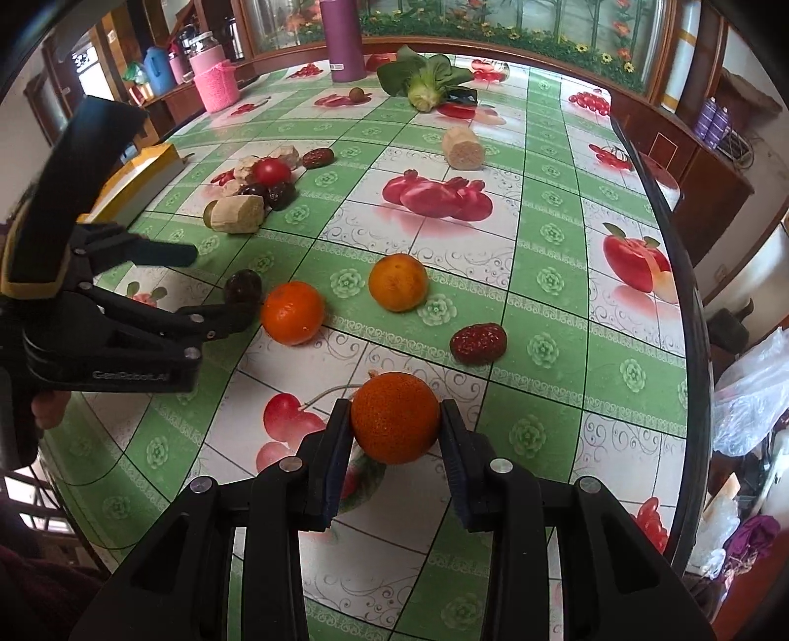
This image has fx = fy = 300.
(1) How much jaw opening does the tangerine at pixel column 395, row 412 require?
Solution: 1.2 inches.
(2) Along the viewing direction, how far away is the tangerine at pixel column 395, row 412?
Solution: 3.9 inches.
